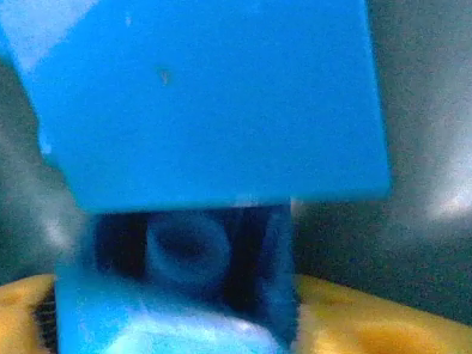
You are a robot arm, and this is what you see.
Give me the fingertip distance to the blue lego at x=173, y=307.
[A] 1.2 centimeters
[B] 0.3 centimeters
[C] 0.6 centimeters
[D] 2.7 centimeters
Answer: [D]
